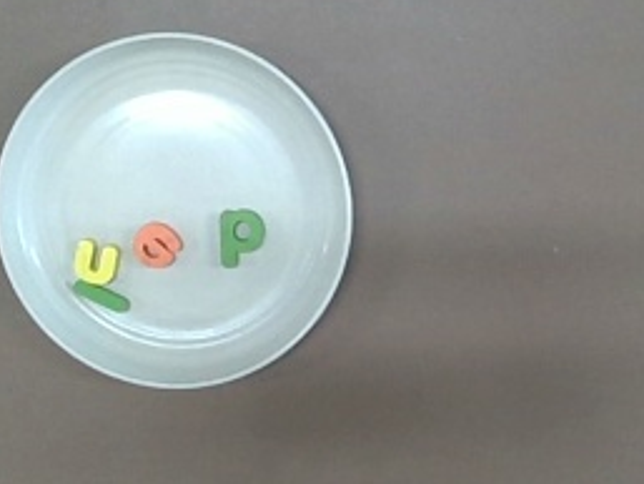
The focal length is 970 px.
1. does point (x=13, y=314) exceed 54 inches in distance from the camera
No.
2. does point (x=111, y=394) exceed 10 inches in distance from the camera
Yes.
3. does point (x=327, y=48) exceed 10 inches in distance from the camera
Yes.
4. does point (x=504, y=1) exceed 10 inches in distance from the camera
Yes.
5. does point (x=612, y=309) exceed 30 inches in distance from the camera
No.
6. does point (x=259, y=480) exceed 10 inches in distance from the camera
Yes.
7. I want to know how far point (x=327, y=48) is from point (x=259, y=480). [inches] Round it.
My estimate is 10 inches.
